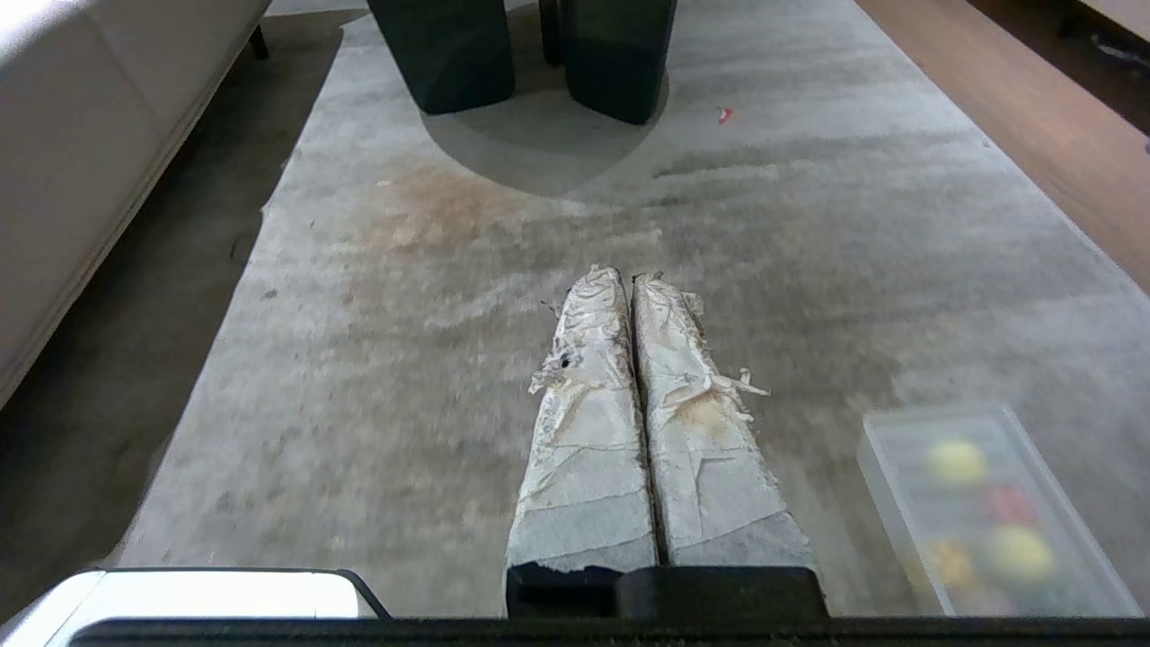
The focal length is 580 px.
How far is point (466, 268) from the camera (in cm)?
102.1
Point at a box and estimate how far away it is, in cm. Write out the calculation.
Pixel: (995, 546)
Opposite edges: (907, 577), (1056, 481)
Size in pixels = sqrt((1056 - 907)^2 + (577 - 481)^2) = 177 px
Physical size ≈ 20.5 cm
Depth = focal length * physical size / size in pixels = 580 * 20.5 / 177 = 67.2 cm
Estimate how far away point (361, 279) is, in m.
1.017
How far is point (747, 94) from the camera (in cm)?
134.2
